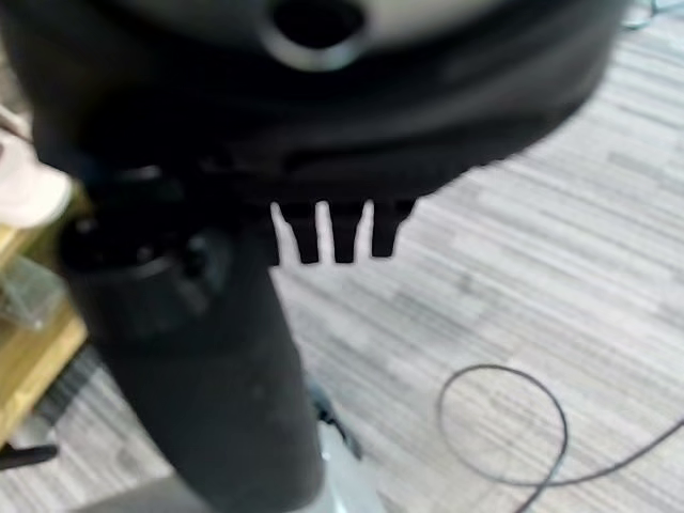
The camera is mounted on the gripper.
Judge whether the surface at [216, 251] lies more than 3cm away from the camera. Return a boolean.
true
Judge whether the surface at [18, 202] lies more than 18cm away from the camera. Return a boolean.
true
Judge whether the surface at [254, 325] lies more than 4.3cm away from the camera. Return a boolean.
true
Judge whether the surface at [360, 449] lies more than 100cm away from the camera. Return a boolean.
false
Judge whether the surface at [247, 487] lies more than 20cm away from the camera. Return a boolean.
false
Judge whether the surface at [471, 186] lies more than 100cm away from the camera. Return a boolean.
false
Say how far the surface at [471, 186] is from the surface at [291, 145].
62.4cm
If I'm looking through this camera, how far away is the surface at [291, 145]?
5.5cm
